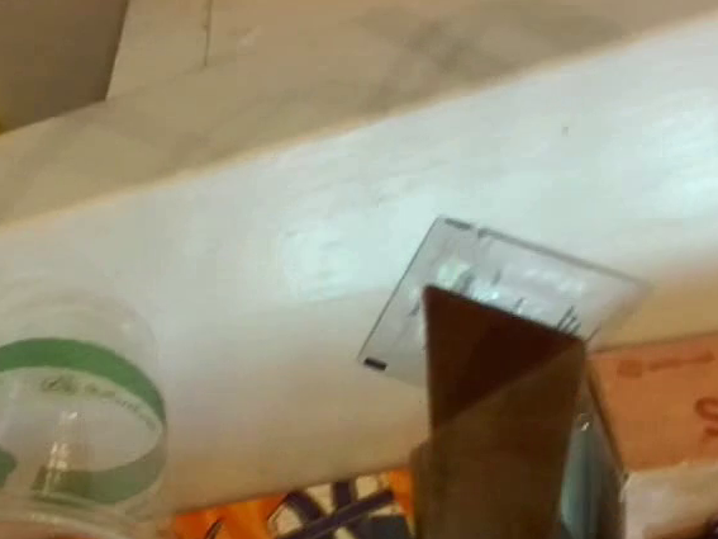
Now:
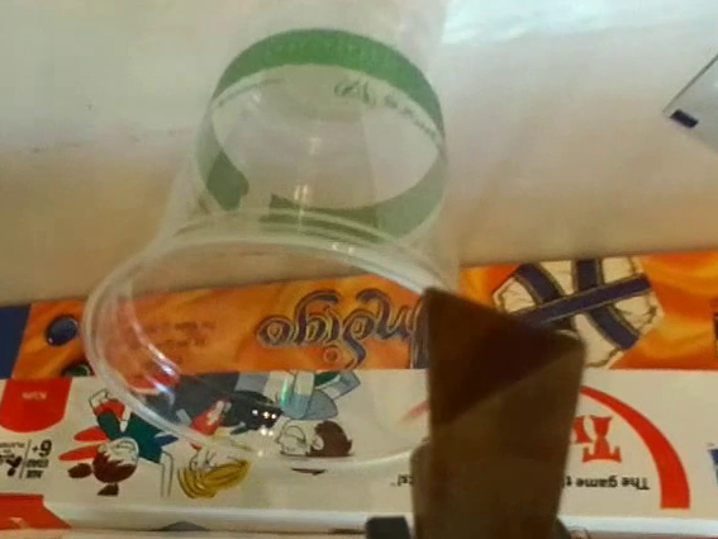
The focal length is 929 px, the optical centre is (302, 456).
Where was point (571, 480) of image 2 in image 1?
out of view
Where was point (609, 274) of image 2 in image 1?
[361, 491]
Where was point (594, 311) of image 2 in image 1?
[351, 524]
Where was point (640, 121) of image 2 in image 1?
[343, 368]
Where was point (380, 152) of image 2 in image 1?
[96, 433]
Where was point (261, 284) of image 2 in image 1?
[72, 537]
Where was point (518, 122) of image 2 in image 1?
[246, 380]
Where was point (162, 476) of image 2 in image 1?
out of view
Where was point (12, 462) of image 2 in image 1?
out of view
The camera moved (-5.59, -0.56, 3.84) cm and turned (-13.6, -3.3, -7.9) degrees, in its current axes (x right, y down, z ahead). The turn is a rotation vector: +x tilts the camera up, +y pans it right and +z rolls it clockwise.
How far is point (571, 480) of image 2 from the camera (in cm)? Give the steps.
Same point in image 1: out of view, so can't triangulate
Estimated depth ≈ 27.0 cm
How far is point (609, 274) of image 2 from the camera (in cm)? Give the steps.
Same point in image 1: (361, 491)
Lens distortion: small
With the camera's turn undone = (361, 491) rotated by (13.6, 3.3, 7.9) degrees = (427, 280)
Shift in x = 427 - 609 = -182 px
Pixels from centre = 427 - 302 = 125 px
Depth = (focal length · move right - pixels from centre · move ahead) / shift = (929 · (-5.59) - 125 · 3.84) / (-182) = (-5193.11 - 480) / (-182) = -5673.11 / (-182) = 31.2 cm
